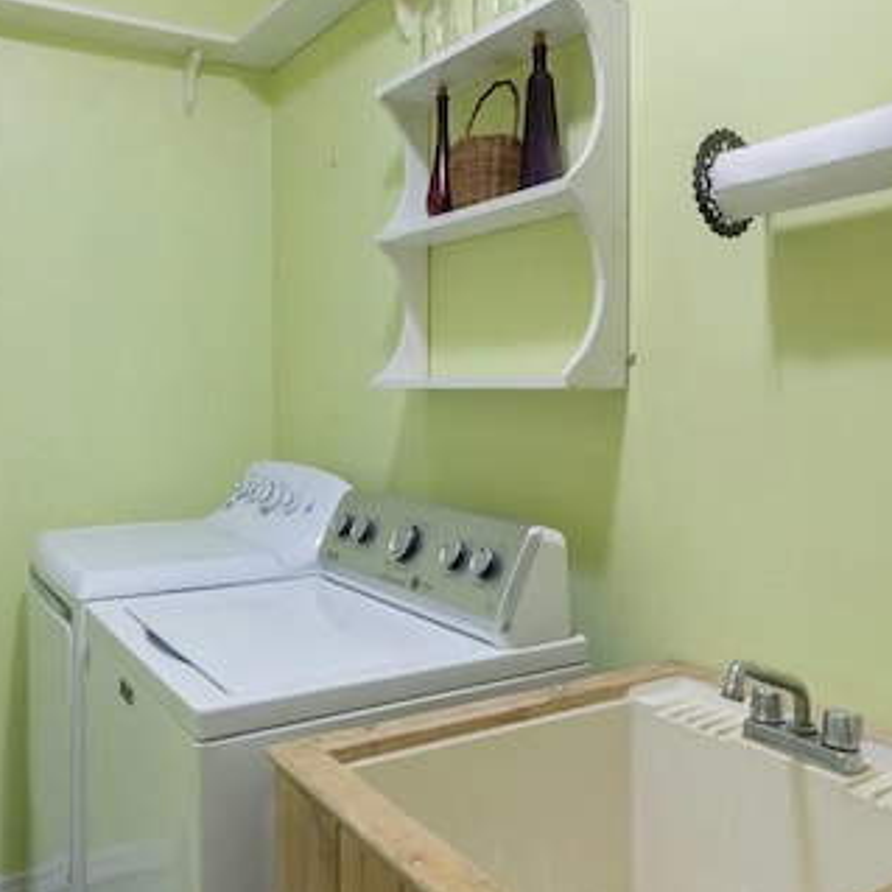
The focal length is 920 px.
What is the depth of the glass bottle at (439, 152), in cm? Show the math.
Endpoints: (439, 86), (439, 215)
Actual size ≈ 25.7 cm
Size in pixels = 215 − 86 = 129 px
Distance from the camera = focal length × actual size / size in pixels = 920 × 25.7 / 129 = 183.3 cm
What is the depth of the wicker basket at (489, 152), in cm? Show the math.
Endpoints: (490, 83), (490, 200)
Actual size ≈ 21.4 cm
Size in pixels = 200 − 83 = 117 px
Distance from the camera = focal length × actual size / size in pixels = 920 × 21.4 / 117 = 168.3 cm
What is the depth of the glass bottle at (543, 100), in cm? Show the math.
Endpoints: (541, 31), (541, 185)
Actual size ≈ 26.8 cm
Size in pixels = 185 − 31 = 154 px
Distance from the camera = focal length × actual size / size in pixels = 920 × 26.8 / 154 = 160.1 cm
